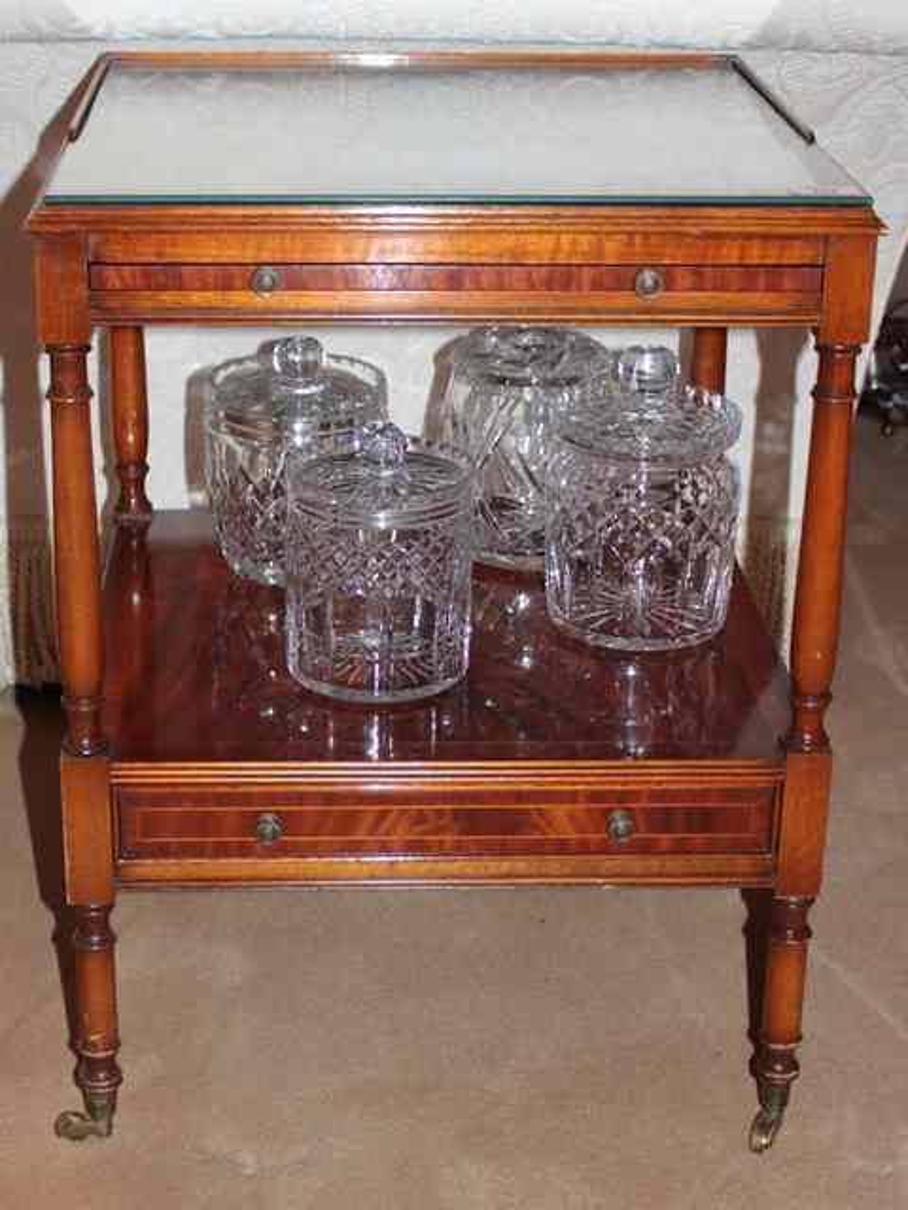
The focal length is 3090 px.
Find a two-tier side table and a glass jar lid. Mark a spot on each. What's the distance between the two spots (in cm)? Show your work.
Two-tier side table: pixel (528, 694), depth ≈ 197.2 cm
Glass jar lid: pixel (384, 481), depth ≈ 198.0 cm
Offset across the image ≈ 16.5 cm
Depth offset = 198.0 - 197.2 = 0.8 cm
Straight-line distance = sqrt(offset across the image^2 + depth offset^2) = sqrt(16.5^2 + 0.8^2) = 16.5 cm
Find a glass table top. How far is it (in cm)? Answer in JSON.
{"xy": [441, 135], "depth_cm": 188.6}
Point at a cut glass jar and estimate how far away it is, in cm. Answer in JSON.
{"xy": [642, 513], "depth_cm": 208.7}
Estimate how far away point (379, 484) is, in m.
1.978
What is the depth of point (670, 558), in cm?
211.3
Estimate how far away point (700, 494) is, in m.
2.069
